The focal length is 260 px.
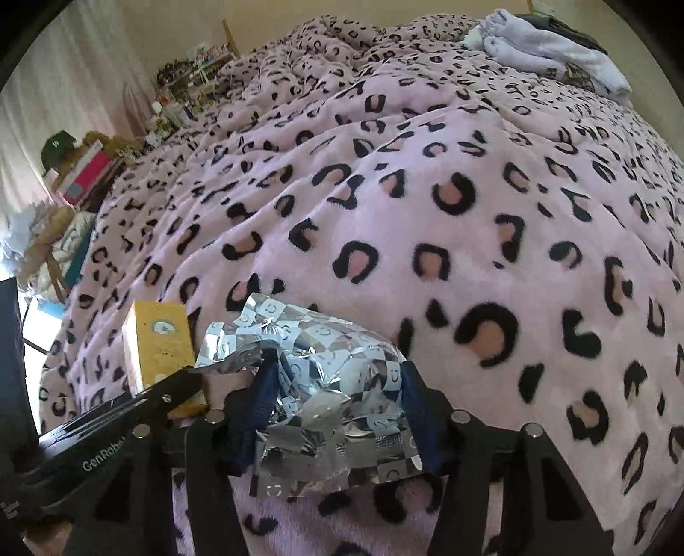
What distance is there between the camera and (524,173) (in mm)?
161

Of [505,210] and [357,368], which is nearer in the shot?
[357,368]

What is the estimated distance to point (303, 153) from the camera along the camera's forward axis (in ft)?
0.861

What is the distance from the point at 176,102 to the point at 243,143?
121.3 cm

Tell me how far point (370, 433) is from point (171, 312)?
0.172 metres

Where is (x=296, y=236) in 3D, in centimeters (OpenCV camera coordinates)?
(-3.1, -4.5, 20.0)

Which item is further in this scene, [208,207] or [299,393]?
[208,207]

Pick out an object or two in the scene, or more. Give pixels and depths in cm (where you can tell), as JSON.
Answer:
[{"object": "crinkled silver foil packet", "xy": [325, 385], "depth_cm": 9.5}, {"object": "red box", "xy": [86, 171]}, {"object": "green cap", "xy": [58, 143]}, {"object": "pink leopard blanket", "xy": [428, 214], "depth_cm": 16.0}]

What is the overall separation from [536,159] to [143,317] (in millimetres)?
357

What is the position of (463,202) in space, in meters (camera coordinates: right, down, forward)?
(0.086, -0.063, 0.156)

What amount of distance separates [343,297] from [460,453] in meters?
0.117

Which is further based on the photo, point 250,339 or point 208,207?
point 208,207

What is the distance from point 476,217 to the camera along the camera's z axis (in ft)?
0.493

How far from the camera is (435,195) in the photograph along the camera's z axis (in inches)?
6.43

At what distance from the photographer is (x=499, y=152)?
16.4 cm

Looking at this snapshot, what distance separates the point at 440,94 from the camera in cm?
22.6

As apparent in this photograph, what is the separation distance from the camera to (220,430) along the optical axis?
0.069 meters

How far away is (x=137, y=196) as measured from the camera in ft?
1.209
